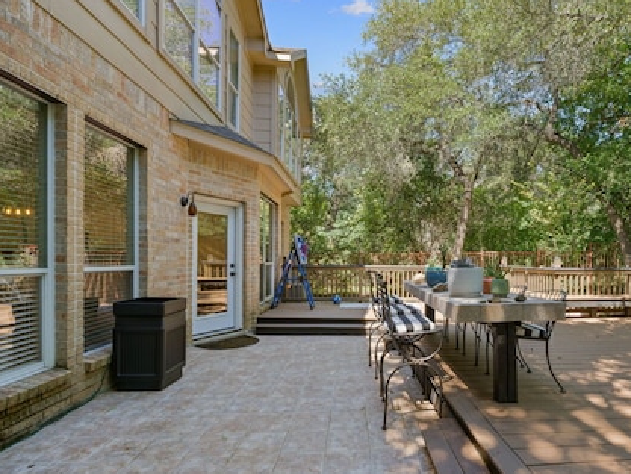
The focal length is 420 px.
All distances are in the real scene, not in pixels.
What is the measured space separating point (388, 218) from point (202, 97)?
11031 millimetres

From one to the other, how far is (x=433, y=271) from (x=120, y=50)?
4.00 m

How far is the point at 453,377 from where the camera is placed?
4.00m

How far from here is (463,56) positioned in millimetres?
11217

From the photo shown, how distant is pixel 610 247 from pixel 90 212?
41.6 ft

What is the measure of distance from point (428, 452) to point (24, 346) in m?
3.18

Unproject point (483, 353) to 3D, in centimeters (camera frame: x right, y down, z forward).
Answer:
(211, 146, 499)

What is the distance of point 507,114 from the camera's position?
10.6 meters

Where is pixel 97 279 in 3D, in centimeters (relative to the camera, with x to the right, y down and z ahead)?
(-208, 43, 453)

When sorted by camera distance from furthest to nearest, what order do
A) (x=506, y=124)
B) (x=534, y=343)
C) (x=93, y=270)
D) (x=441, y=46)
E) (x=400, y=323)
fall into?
(x=441, y=46) > (x=506, y=124) > (x=534, y=343) > (x=93, y=270) > (x=400, y=323)

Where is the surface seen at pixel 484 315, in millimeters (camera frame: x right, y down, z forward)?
(1328, 615, 3121)

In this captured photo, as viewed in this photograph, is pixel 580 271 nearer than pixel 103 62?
No

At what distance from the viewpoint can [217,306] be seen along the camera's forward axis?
6.94 meters

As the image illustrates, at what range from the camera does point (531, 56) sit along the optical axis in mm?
8638

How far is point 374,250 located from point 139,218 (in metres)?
12.9

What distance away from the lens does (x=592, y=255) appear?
11.1 meters

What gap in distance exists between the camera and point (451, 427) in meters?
3.03

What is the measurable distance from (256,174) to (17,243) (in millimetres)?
4361

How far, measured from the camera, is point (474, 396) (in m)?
3.44

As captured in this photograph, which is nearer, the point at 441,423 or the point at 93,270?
the point at 441,423

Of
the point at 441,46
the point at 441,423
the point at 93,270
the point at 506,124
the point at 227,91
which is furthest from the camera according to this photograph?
the point at 441,46

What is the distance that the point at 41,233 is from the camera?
3.85 meters

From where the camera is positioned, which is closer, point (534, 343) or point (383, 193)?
point (534, 343)
